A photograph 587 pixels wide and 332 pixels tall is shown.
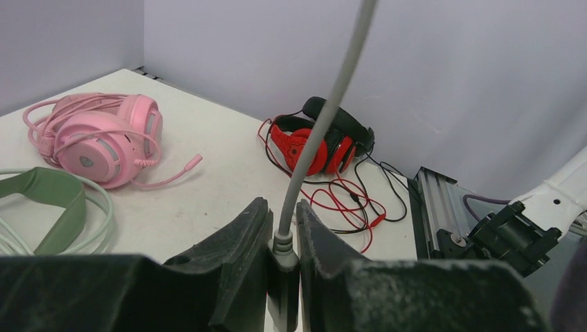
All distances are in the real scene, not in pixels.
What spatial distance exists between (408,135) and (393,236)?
0.928 ft

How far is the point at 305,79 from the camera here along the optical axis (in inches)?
26.80

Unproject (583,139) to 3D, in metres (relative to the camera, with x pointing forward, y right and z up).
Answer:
(0.610, 0.600, 0.062)

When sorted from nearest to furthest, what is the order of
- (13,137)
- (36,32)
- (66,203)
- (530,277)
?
(66,203) < (13,137) < (36,32) < (530,277)

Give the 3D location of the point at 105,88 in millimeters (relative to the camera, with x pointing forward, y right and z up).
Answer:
(603, -378, 164)

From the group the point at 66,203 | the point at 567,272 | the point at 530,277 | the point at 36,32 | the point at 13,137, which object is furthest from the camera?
the point at 567,272

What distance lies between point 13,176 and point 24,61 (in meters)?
0.251

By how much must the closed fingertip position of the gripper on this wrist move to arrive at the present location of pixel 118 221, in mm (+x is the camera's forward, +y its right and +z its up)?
(235, -218, -50)

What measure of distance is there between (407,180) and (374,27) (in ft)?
1.129

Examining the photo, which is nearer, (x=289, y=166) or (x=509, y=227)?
(x=509, y=227)

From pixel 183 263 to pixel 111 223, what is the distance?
0.362 meters

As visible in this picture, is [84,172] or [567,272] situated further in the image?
[567,272]

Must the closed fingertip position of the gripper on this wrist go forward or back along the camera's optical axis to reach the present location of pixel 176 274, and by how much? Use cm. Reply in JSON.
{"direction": "back", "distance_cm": 10.8}

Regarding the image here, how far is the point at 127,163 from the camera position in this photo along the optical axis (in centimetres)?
38.4

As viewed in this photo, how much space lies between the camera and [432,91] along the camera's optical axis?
2.075 ft

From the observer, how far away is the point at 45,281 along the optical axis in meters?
0.033

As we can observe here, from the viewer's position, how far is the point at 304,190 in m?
0.541

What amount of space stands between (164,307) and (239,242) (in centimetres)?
4.9

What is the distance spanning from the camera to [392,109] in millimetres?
671

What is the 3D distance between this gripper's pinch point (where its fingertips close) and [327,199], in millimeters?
399

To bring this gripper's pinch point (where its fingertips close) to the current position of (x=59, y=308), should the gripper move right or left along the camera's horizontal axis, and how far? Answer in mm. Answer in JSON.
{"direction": "left", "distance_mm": 19}

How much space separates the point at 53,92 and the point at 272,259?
0.632 meters

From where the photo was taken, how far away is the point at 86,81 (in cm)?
60.6

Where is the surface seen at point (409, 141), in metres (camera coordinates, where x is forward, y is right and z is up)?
(0.702, 0.276, 0.066)

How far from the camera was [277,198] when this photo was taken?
50.7 centimetres

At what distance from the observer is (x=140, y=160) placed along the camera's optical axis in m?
0.393

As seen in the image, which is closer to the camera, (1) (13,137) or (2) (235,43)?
(1) (13,137)
